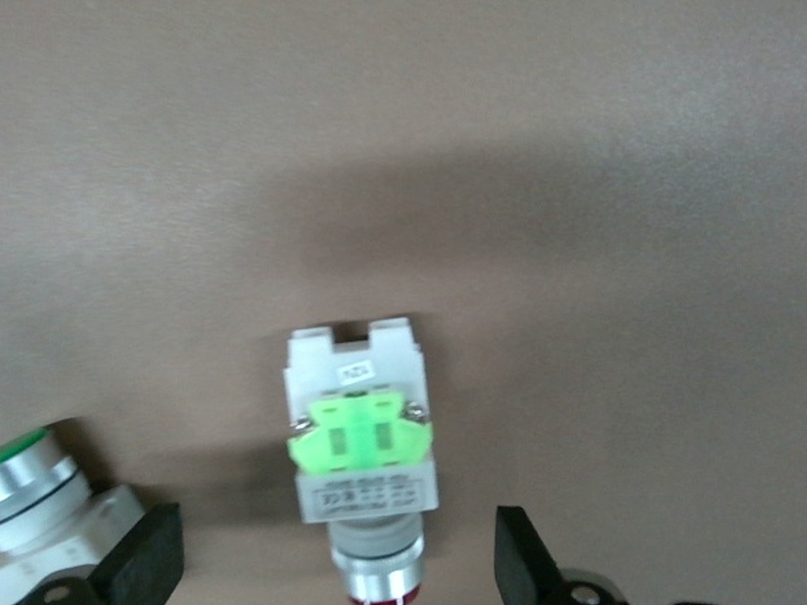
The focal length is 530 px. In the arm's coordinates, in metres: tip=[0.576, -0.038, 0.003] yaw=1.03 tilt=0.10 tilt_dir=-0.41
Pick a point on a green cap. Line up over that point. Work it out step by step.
Green cap: pixel (3, 454)
Going straight down, the gripper lands at: (338, 536)
Error right in the picture: about -0.091 m
Error up in the picture: about 0.033 m
Picture right, in the arm's axes = (cos(yaw), sin(yaw)) = (cos(1.03), sin(1.03)) = (0.515, 0.857)
Picture up, in the arm's axes = (-sin(yaw), cos(yaw)) = (-0.857, 0.515)
Move = error right * picture right + error up * picture up = -0.091 * (0.515, 0.857) + 0.033 * (-0.857, 0.515) = (-0.075, -0.061) m
Target = tip + move = (0.576, -0.038) + (-0.075, -0.061) = (0.501, -0.099) m
Length of the move = sqrt((-0.075)^2 + (-0.061)^2) = 0.097 m
Lined up before the move (within 0.02 m)? 0.097 >= 0.02, so no
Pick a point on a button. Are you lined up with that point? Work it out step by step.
Button: pixel (358, 452)
Going straight down, the gripper lands at: (338, 536)
Error right in the picture: about 0.008 m
Error up in the picture: about 0.035 m
Picture right, in the arm's axes = (cos(yaw), sin(yaw)) = (cos(1.03), sin(1.03)) = (0.515, 0.857)
Picture up, in the arm's axes = (-sin(yaw), cos(yaw)) = (-0.857, 0.515)
Move = error right * picture right + error up * picture up = 0.008 * (0.515, 0.857) + 0.035 * (-0.857, 0.515) = (-0.026, 0.025) m
Target = tip + move = (0.576, -0.038) + (-0.026, 0.025) = (0.550, -0.013) m
Length of the move = sqrt((-0.026)^2 + 0.025^2) = 0.036 m
Lined up (within 0.02 m)? 0.036 >= 0.02, so no
